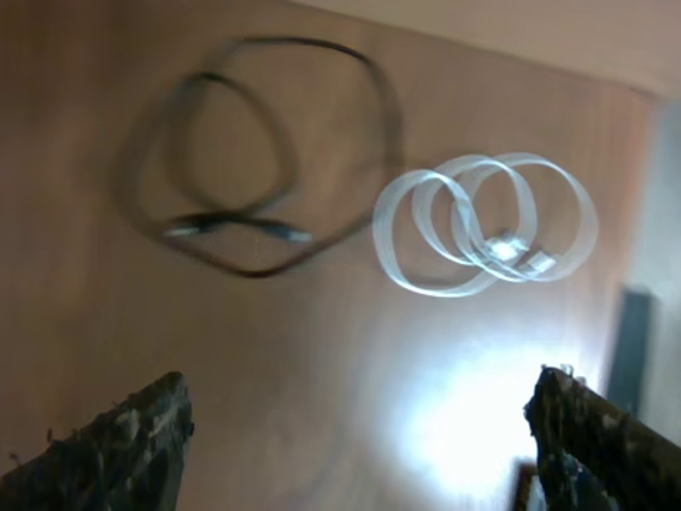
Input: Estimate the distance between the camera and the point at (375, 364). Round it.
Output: about 38 cm
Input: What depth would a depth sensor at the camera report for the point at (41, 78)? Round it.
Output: about 35 cm
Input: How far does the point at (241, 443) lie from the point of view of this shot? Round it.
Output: about 37 cm
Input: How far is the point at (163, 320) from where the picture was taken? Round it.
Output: about 37 cm
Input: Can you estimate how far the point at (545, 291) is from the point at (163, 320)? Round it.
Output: about 32 cm
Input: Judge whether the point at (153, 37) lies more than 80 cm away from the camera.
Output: no
